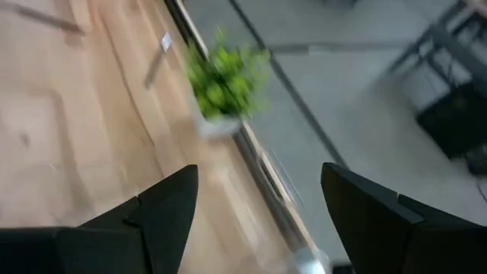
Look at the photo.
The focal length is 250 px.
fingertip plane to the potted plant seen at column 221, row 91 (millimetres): 195
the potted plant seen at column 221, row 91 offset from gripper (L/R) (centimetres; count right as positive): -3.7
